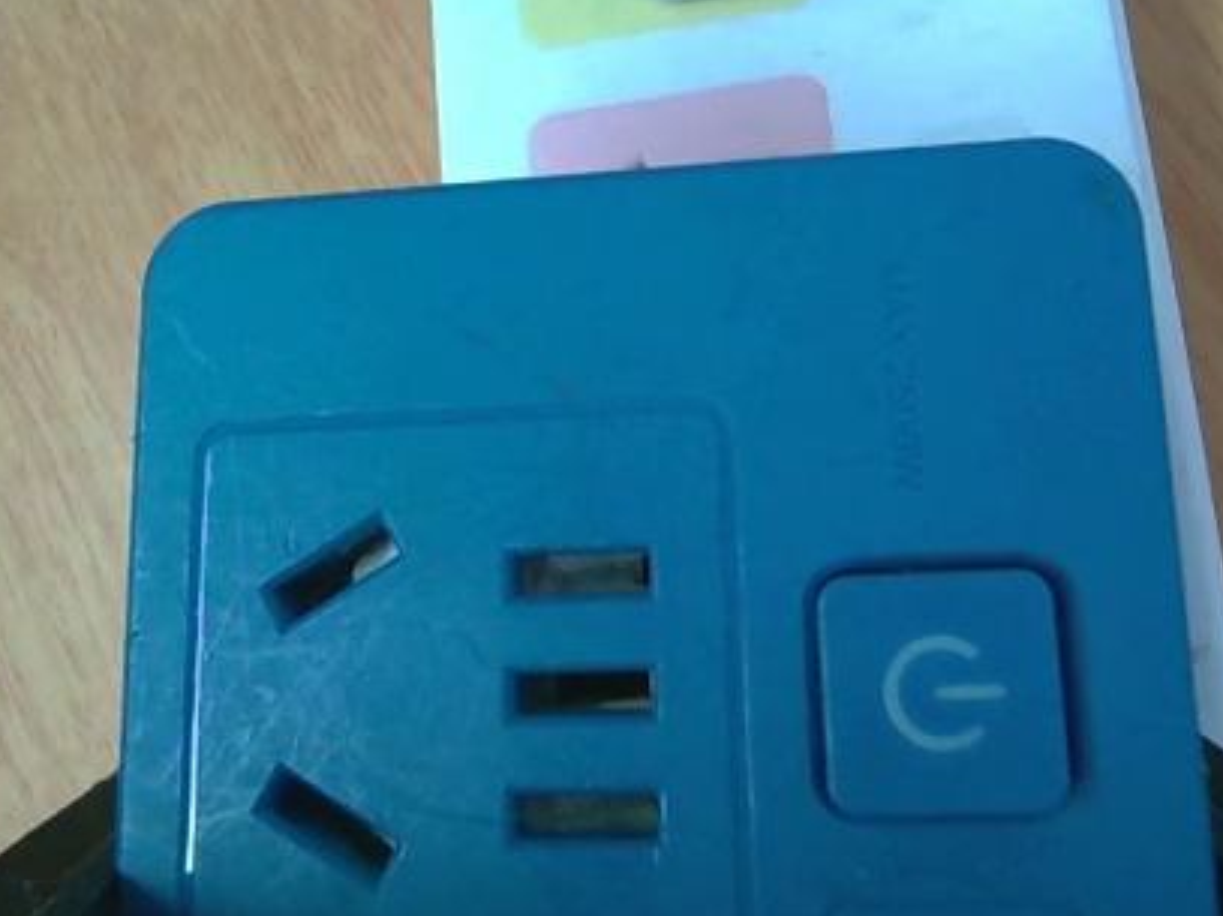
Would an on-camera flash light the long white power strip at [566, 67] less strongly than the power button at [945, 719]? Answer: yes
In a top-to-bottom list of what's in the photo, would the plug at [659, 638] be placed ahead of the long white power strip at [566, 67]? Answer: no
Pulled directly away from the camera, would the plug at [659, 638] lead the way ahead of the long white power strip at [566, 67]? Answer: no
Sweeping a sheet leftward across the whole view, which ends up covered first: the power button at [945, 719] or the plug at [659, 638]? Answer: the power button
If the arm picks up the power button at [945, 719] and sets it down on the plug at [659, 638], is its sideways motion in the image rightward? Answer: no
